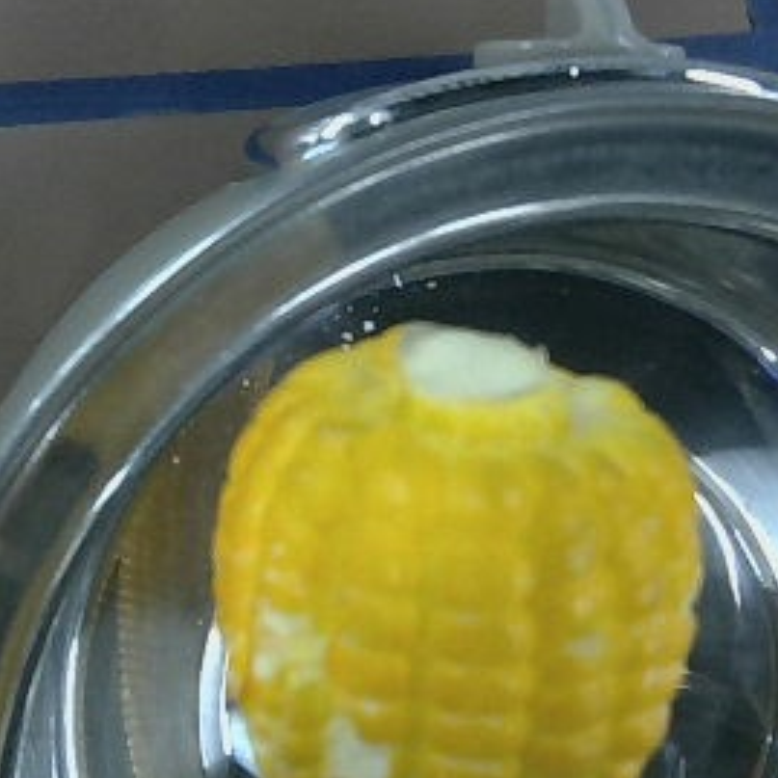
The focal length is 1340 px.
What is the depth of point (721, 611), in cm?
30.7
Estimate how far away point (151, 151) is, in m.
0.318
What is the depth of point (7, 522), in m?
0.188
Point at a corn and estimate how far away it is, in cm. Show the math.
Pixel: (455, 527)
Endpoints: (232, 682), (678, 682)
Size in pixels = 678 - 232 = 446 px
Physical size ~ 4.4 cm
Distance = focal length * physical size / size in pixels = 1340 * 4.4 / 446 = 13.2 cm
